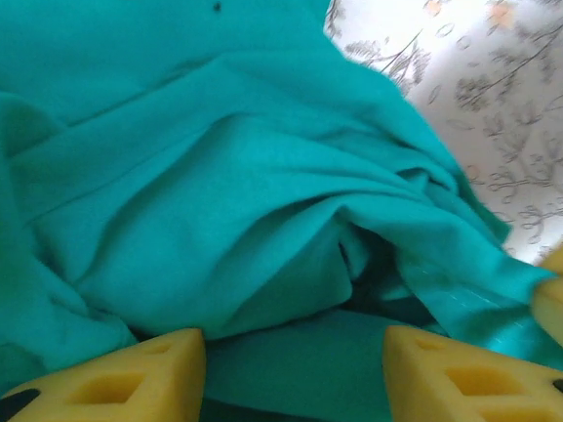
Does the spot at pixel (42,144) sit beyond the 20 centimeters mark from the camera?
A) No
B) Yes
A)
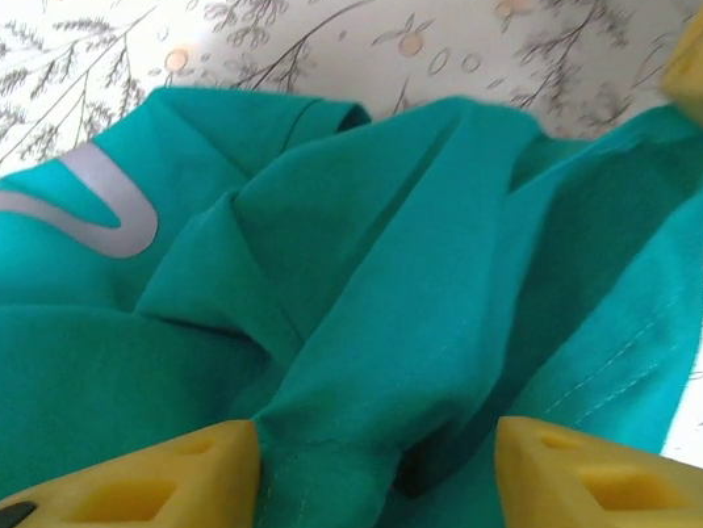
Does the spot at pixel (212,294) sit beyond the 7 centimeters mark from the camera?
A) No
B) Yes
B)
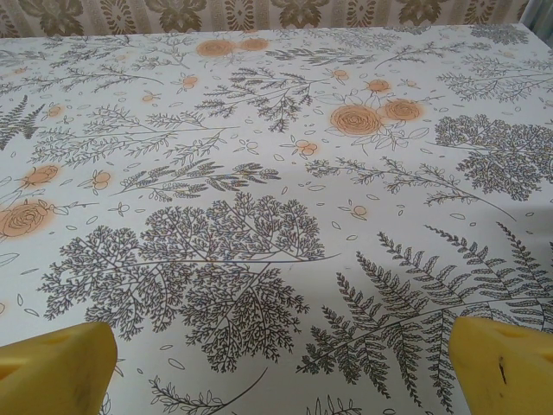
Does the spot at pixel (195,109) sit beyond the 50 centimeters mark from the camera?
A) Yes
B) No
B)
